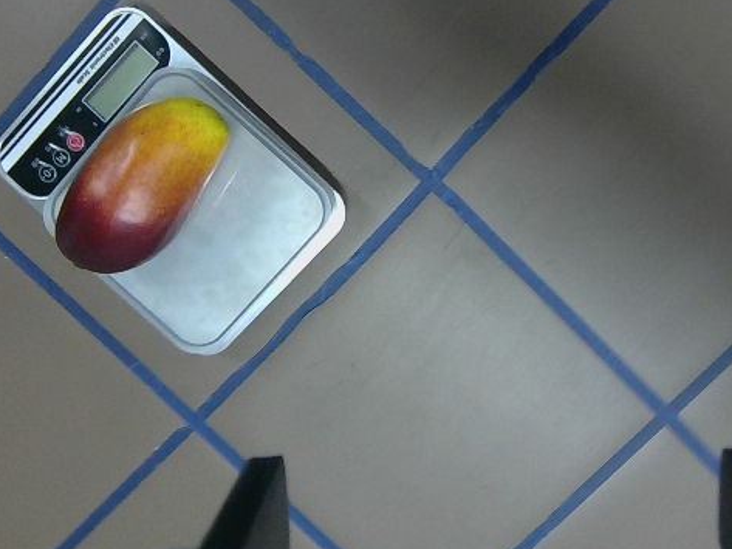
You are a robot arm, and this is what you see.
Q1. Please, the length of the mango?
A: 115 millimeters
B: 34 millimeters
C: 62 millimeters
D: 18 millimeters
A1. A

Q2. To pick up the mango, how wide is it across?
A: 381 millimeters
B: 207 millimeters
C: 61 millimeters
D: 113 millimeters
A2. C

